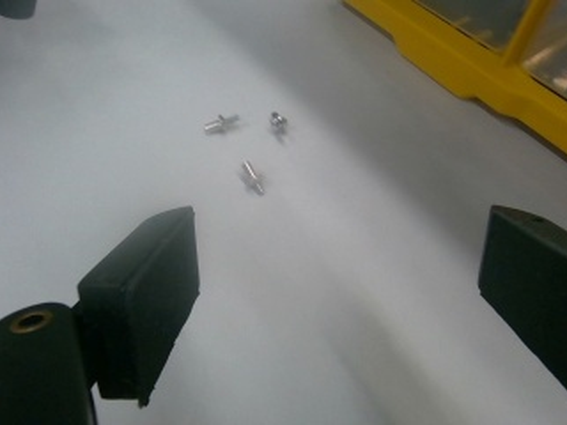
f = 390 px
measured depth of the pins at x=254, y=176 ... 19.1 cm
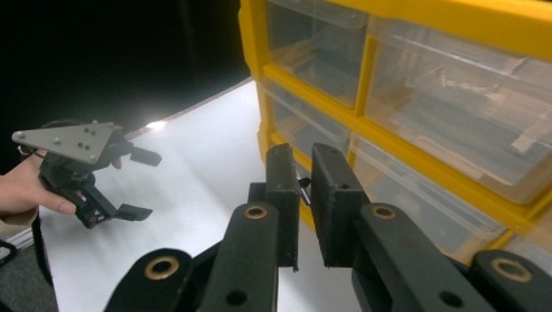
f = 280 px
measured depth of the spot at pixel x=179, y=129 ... 56.5 cm
